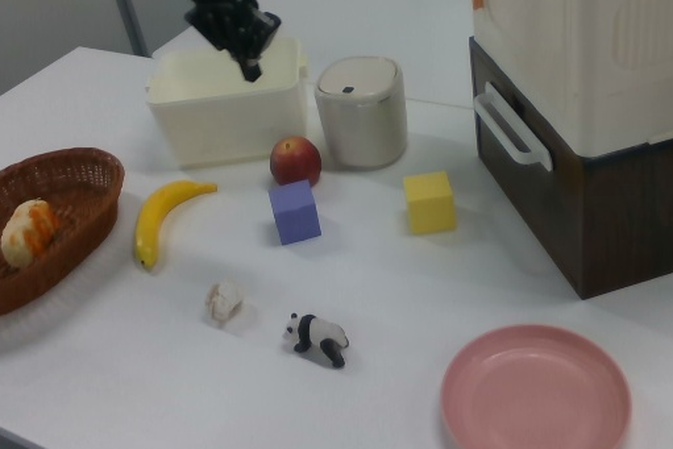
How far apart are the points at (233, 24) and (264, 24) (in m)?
0.037
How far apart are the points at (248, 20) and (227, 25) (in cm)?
2.8
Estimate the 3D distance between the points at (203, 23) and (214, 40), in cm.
2.3
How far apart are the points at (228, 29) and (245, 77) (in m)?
0.076
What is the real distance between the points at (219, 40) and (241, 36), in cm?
2.9
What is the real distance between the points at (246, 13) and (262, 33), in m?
0.028
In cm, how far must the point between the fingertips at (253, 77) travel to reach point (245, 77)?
1.3
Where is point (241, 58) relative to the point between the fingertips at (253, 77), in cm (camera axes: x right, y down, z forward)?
-0.8, -1.9, -3.5
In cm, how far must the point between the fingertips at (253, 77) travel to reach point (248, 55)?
4.4
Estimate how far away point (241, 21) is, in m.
0.901
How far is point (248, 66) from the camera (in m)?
0.958
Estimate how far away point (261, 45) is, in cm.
91.0
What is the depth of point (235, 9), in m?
0.893
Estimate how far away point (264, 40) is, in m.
0.901
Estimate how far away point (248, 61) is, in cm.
95.2
